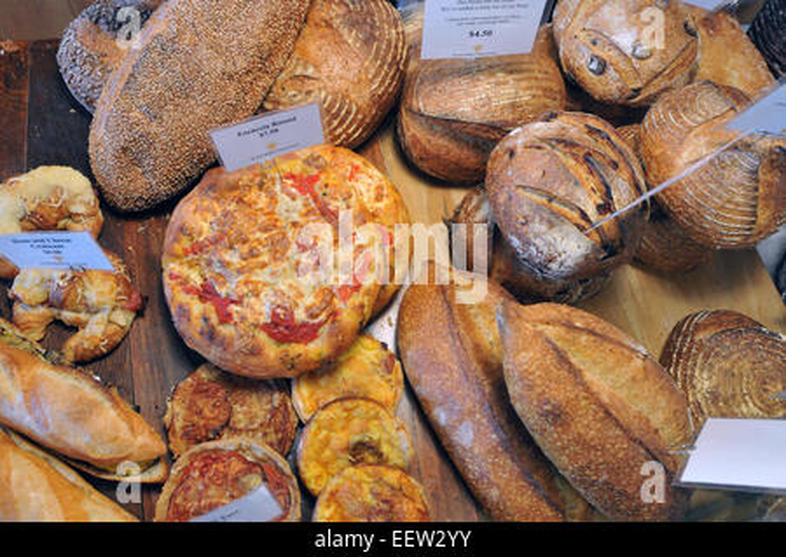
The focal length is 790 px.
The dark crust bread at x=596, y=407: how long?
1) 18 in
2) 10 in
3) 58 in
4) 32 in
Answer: 2) 10 in
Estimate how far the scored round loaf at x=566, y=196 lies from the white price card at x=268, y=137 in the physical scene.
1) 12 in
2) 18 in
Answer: 1) 12 in
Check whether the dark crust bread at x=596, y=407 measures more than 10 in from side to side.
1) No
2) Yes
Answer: 1) No
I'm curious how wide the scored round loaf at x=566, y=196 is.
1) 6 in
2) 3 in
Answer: 1) 6 in
